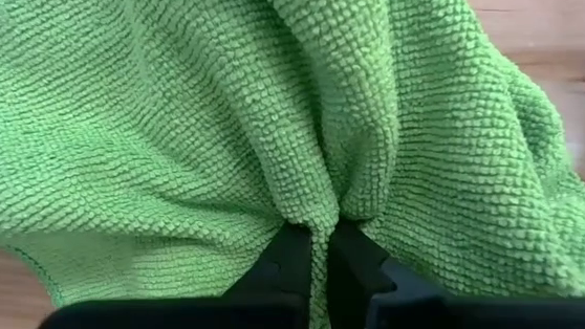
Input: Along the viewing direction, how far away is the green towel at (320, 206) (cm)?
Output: 9.3 cm.
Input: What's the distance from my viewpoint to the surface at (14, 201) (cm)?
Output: Around 8.8 cm.
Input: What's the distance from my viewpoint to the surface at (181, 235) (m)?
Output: It's about 0.102 m away.
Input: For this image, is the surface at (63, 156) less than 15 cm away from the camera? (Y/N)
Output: Y
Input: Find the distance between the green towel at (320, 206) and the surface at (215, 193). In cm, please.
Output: Estimated: 3.2 cm.
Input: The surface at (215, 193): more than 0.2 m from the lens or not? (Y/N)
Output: N
